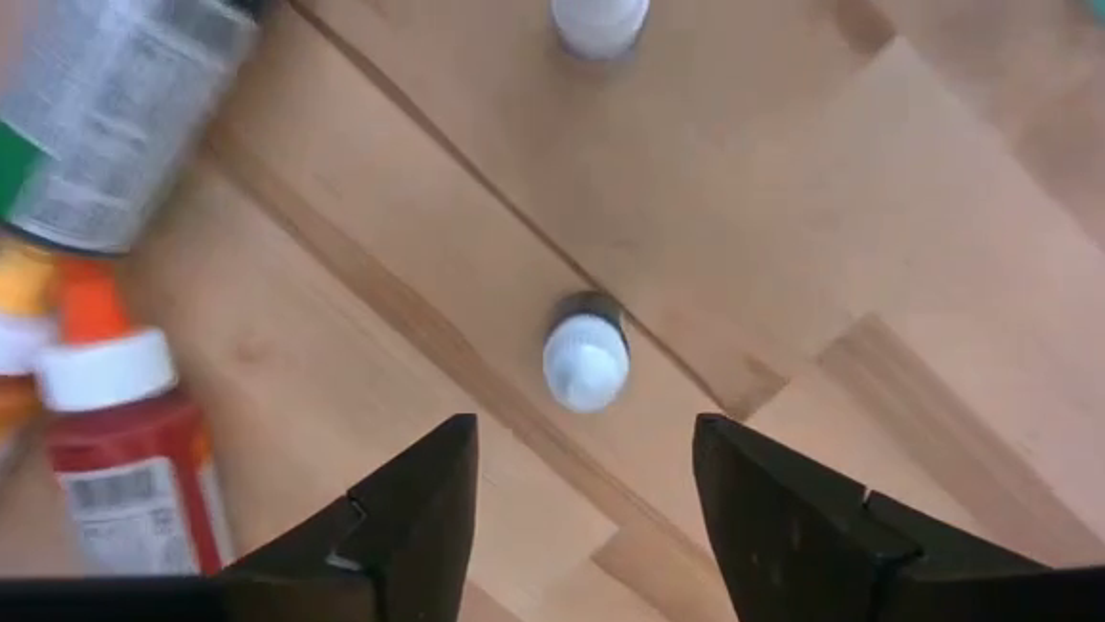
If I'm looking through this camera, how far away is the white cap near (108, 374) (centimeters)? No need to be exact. Looks like 15 cm.
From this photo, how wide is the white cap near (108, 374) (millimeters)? Just about 15 mm.
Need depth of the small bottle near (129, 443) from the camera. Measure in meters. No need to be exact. About 0.15 m.
